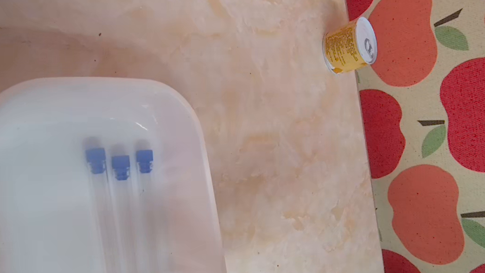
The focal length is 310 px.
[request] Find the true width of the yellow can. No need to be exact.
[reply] 9 centimeters.
